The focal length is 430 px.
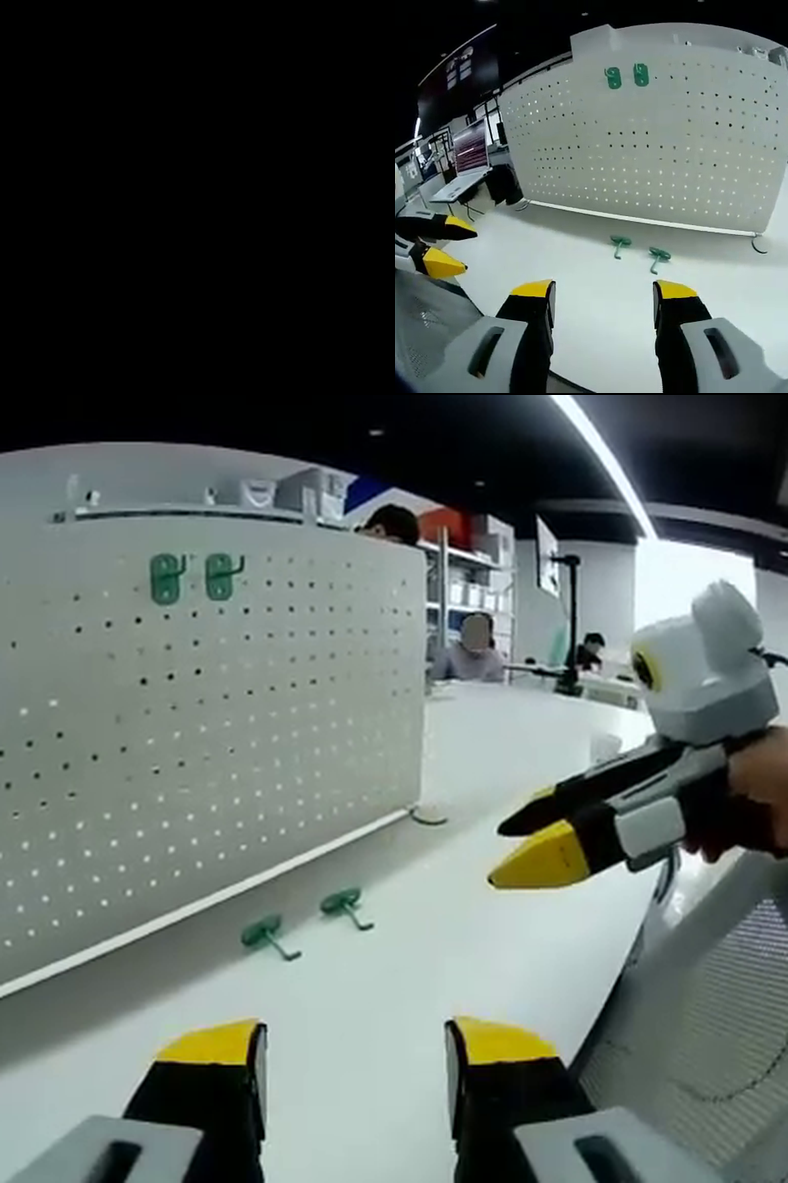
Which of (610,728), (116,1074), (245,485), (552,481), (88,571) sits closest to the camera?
(116,1074)

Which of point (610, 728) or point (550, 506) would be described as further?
point (550, 506)

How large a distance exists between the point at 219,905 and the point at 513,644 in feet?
17.086

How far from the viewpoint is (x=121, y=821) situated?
308mm

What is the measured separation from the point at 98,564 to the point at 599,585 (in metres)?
5.927

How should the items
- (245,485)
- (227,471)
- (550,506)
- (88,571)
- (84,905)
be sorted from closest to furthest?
(88,571) < (84,905) < (245,485) < (227,471) < (550,506)

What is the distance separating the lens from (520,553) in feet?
16.391

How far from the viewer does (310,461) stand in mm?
2813

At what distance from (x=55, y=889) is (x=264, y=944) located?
0.193 meters

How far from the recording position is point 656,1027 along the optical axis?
23.9cm

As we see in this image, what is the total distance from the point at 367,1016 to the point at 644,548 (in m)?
6.133

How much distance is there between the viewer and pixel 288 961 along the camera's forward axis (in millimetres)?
333

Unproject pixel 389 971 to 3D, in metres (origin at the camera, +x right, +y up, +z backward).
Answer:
(-0.001, -0.148, -0.329)

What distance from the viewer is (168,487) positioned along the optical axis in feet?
6.770

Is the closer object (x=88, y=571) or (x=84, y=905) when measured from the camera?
(x=88, y=571)

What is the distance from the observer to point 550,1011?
288mm

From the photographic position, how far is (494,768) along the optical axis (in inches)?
32.68

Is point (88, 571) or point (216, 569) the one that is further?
point (216, 569)

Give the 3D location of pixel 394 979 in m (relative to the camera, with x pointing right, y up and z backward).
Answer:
(0.002, -0.152, -0.321)

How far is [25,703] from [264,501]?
9.112 ft

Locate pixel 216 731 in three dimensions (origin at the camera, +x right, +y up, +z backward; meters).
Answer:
(-0.157, 0.053, -0.362)

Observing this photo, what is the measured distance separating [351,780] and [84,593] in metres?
0.359

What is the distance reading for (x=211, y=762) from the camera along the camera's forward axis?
1.198 ft
